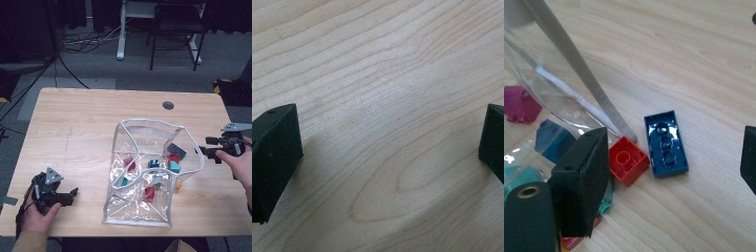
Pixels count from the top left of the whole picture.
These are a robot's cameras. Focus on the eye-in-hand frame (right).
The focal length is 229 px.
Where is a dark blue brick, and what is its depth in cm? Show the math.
Location: (666, 143)
Endpoints: (648, 148), (680, 140)
Apparent size = √((680 − 648)² + (148 − 140)²) = 33 px
Actual size ≈ 3.1 cm
Depth = focal length × actual size ÷ apparent size = 229 × 3.1 ÷ 33 = 21.5 cm
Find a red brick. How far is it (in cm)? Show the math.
Location: (628, 160)
Endpoints: (612, 174), (639, 147)
Apparent size = √((639 − 612)² + (174 − 147)²) = 38 px
Actual size ≈ 3.3 cm
Depth = focal length × actual size ÷ apparent size = 229 × 3.3 ÷ 38 = 19.9 cm
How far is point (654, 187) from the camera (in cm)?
20.5
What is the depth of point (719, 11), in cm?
32.8
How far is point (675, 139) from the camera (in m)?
0.218
